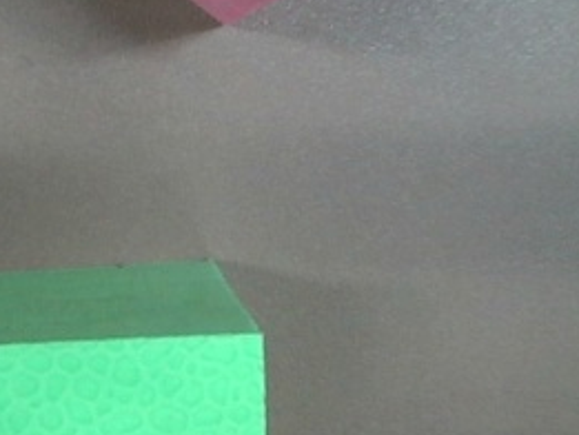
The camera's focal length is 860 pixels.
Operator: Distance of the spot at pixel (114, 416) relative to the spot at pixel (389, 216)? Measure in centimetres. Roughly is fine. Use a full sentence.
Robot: The distance of the spot at pixel (389, 216) from the spot at pixel (114, 416) is about 9 centimetres.
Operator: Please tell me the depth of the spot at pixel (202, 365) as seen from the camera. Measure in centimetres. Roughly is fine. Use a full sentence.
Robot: In this image, the depth of the spot at pixel (202, 365) is roughly 13 centimetres.
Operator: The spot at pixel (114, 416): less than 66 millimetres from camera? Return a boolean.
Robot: False
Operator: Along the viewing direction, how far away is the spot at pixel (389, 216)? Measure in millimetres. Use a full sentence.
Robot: Along the camera's viewing axis, the spot at pixel (389, 216) is 194 millimetres out.
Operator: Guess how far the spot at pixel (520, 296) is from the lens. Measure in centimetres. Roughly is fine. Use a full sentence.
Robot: Measured from the camera, the spot at pixel (520, 296) is 20 centimetres away.
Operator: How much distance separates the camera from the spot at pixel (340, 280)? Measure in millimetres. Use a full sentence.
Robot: In camera coordinates, the spot at pixel (340, 280) has a depth of 194 millimetres.
